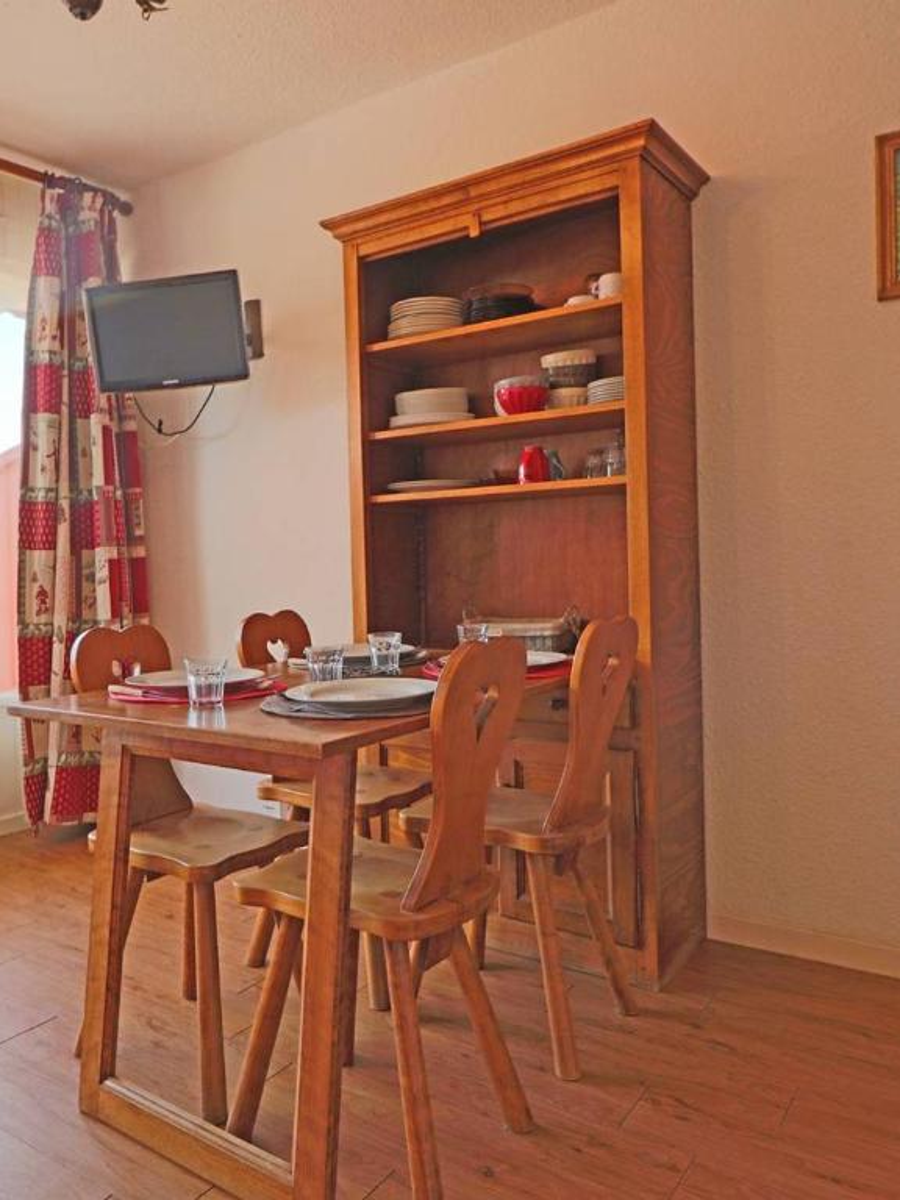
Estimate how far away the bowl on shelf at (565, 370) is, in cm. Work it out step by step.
Edges: (540, 368), (597, 368)
Actual size ≈ 15.3 cm
Size in pixels = 597 − 540 = 57 px
Focal length ≈ 940 px
Distance = focal length × actual size ÷ size in pixels = 940 × 15.3 ÷ 57 = 252.3 cm
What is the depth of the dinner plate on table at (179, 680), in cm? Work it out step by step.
Edges: (124, 682), (266, 677)
Actual size ≈ 29.2 cm
Size in pixels = √((266 − 124)² + (682 − 677)²) = 142 px
Distance = focal length × actual size ÷ size in pixels = 940 × 29.2 ÷ 142 = 193.3 cm
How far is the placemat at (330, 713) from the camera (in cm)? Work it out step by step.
Edges: (261, 705), (428, 708)
Actual size ≈ 28.5 cm
Size in pixels = √((428 − 261)² + (708 − 705)²) = 167 px
Distance = focal length × actual size ÷ size in pixels = 940 × 28.5 ÷ 167 = 160.4 cm
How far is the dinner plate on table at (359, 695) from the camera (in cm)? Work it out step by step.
Edges: (283, 692), (435, 692)
Actual size ≈ 27.5 cm
Size in pixels = 435 − 283 = 152 px
Distance = focal length × actual size ÷ size in pixels = 940 × 27.5 ÷ 152 = 170.1 cm
